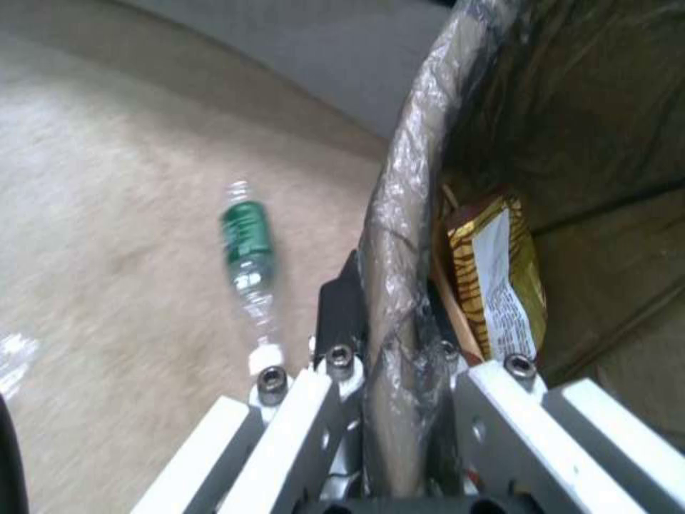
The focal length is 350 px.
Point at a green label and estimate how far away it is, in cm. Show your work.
Pixel: (243, 222)
Opposite edges: (223, 236), (268, 225)
Size in pixels = sqrt((268 - 223)**2 + (236 - 225)**2) = 46 px
Actual size ~ 5.4 cm
Depth = focal length * actual size / size in pixels = 350 * 5.4 / 46 = 41.1 cm
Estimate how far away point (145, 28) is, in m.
0.56
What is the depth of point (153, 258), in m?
0.43
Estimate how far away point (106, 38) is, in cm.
54.8
